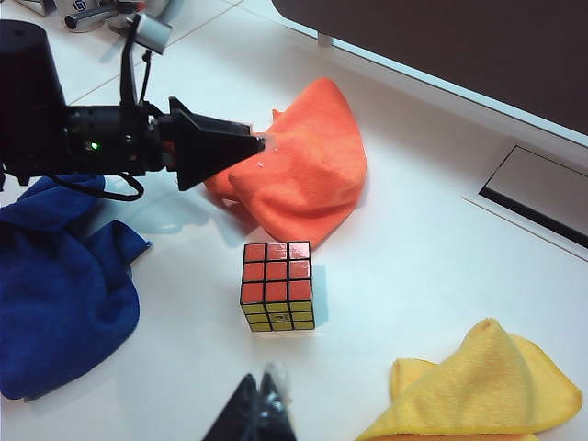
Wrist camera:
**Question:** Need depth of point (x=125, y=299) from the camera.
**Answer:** Point (x=125, y=299) sits about 38.9 centimetres away.

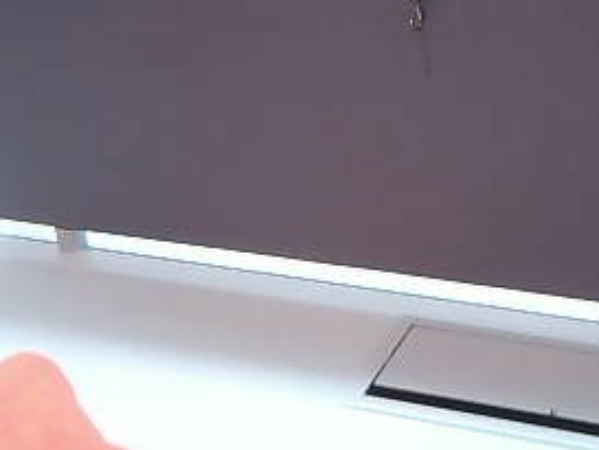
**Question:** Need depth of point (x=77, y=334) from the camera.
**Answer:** Point (x=77, y=334) sits about 75.3 centimetres away.

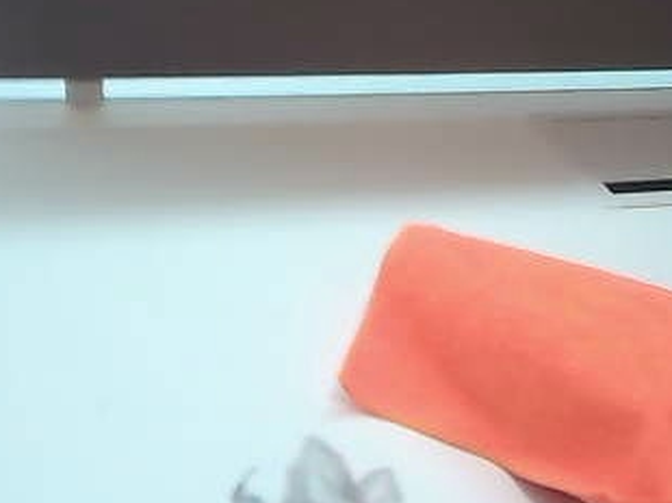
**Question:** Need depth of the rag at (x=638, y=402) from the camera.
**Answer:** The rag at (x=638, y=402) sits about 38.7 centimetres away.

